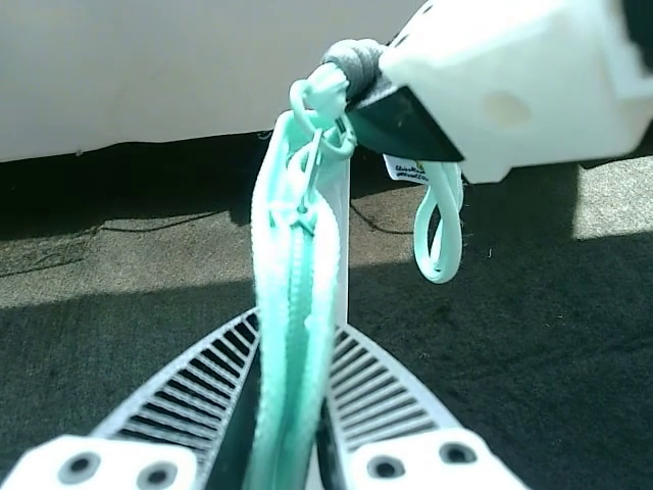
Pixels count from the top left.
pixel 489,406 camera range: 29.5cm.
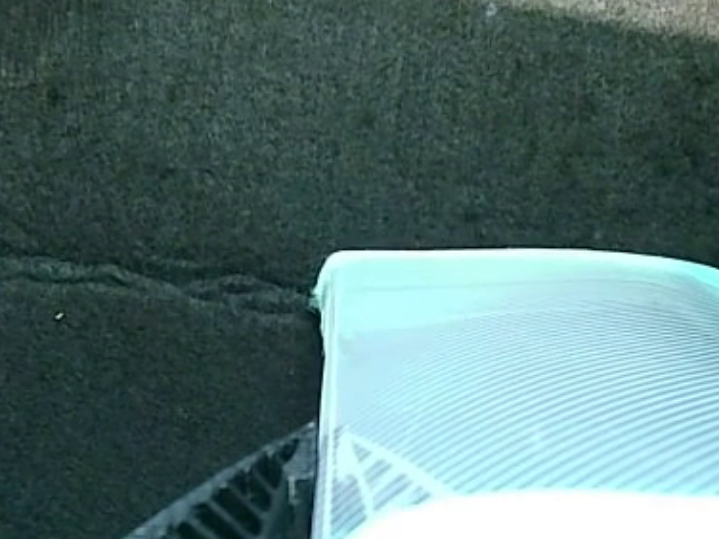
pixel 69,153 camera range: 27.5cm.
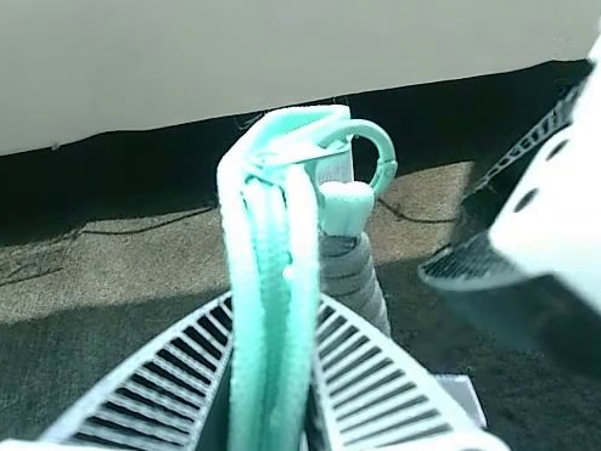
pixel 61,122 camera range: 40.2cm.
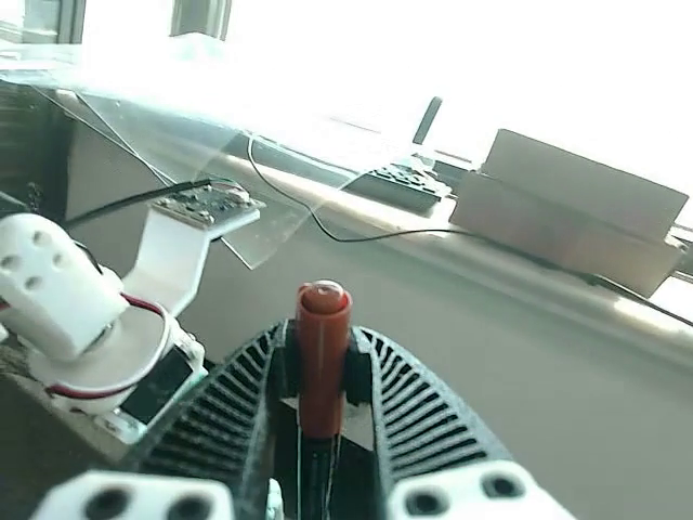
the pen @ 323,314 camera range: 11.9cm.
